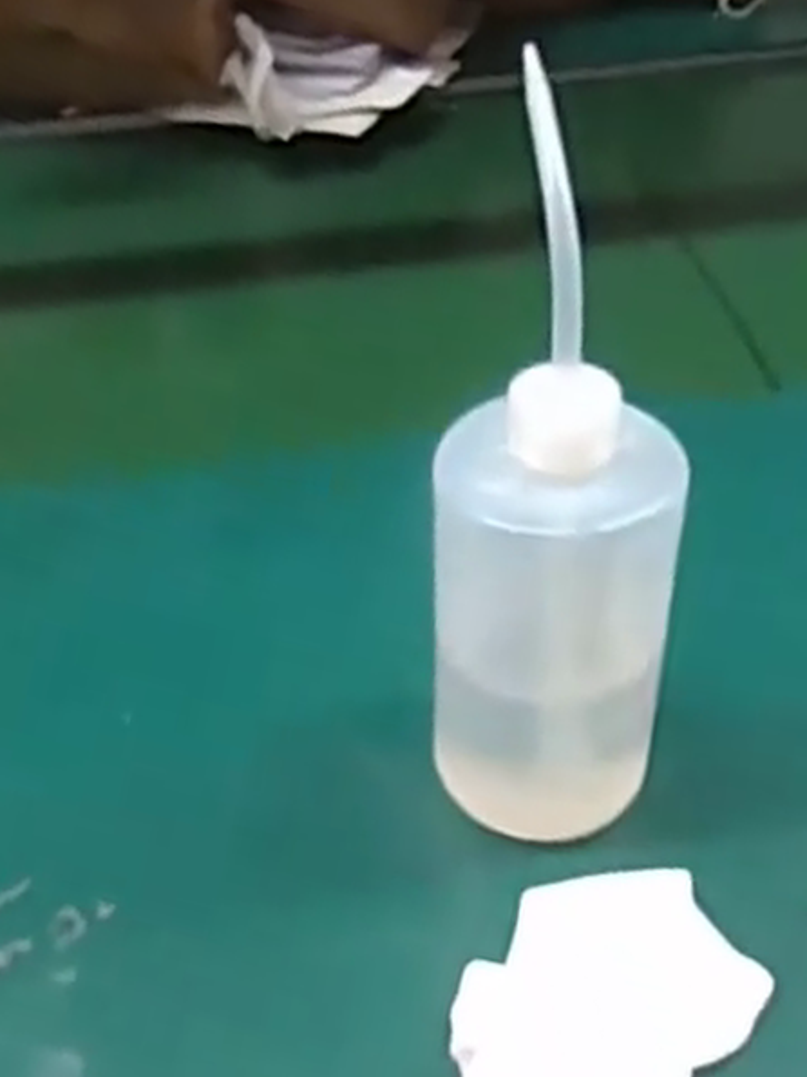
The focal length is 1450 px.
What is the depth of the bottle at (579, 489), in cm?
46.4
